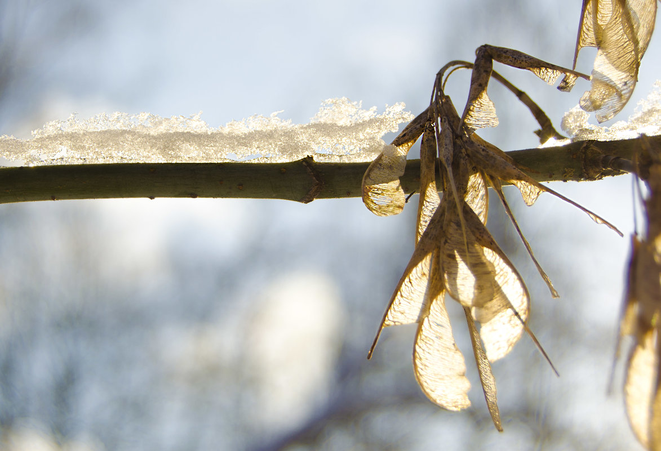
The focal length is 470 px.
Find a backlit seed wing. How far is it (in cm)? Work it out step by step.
Position in the image: (439, 352)
Edge pixels: (434, 253), (449, 409)
Size in pixels = √((449 - 434)² + (409 - 253)²) = 157 px
Physical size ≈ 3.4 cm
Distance from the camera = focal length · physical size / size in pixels = 470 · 3.4 / 157 = 10.2 cm
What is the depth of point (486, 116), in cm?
12.0
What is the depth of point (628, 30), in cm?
11.8
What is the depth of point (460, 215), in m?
0.10
